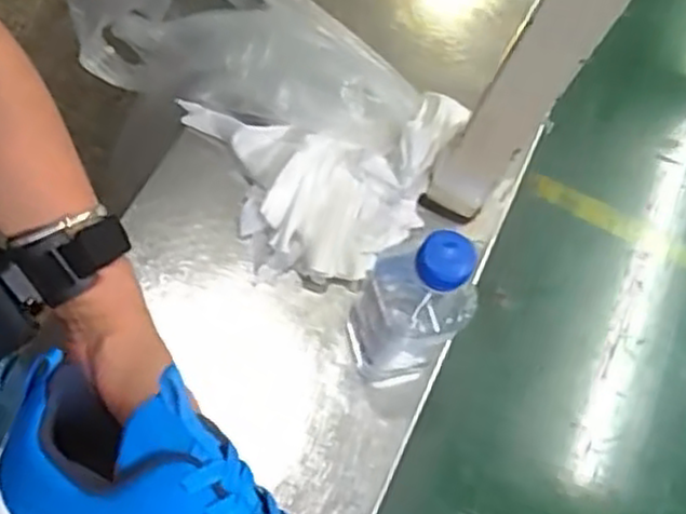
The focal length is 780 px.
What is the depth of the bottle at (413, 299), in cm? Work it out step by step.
Edge pixels: (475, 245), (358, 368)
Physical size ≈ 11.3 cm
Size in pixels = √((475 − 358)² + (368 − 245)²) = 170 px
Depth = focal length × physical size ÷ size in pixels = 780 × 11.3 ÷ 170 = 51.8 cm
